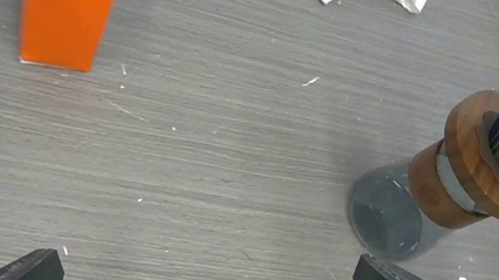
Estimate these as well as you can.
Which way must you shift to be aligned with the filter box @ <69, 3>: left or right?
left
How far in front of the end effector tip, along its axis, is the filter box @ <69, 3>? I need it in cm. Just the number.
24.6
